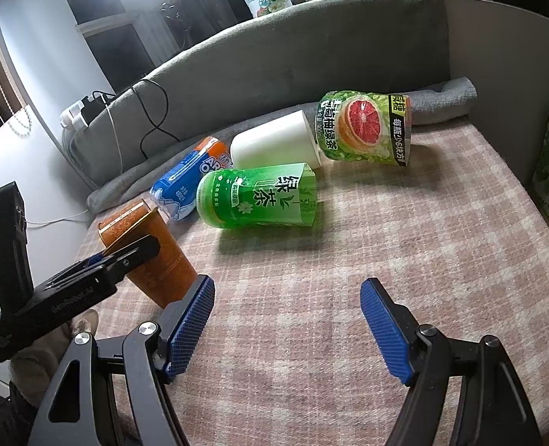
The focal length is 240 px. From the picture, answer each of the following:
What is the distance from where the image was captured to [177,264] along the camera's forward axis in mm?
205

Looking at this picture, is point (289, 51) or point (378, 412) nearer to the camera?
point (378, 412)

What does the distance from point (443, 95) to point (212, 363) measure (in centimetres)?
40.5

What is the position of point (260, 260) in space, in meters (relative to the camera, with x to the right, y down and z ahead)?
(-0.014, 0.037, 0.238)

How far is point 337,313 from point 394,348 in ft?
0.339

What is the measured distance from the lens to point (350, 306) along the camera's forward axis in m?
0.171

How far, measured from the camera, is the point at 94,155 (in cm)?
45.7

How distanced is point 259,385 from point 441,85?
1.390ft

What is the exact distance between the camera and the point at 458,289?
139 millimetres

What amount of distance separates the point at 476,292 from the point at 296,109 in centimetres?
30.5

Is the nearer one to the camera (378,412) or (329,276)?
(378,412)

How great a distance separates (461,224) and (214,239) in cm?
26.3

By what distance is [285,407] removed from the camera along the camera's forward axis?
0.136 metres

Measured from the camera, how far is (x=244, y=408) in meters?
0.145

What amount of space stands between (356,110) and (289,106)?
0.164 m

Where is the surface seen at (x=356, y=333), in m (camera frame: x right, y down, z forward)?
(0.058, 0.080, 0.156)

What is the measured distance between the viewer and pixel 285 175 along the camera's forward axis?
21.4cm

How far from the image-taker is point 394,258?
182mm

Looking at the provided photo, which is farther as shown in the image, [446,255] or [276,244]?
[276,244]

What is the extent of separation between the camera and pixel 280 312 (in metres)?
0.191

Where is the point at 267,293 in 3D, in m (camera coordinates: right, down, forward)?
(-0.007, 0.061, 0.208)

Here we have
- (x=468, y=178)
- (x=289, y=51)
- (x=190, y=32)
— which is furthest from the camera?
(x=190, y=32)

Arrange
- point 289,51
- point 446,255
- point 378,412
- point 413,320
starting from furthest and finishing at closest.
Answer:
point 289,51 > point 446,255 > point 378,412 > point 413,320
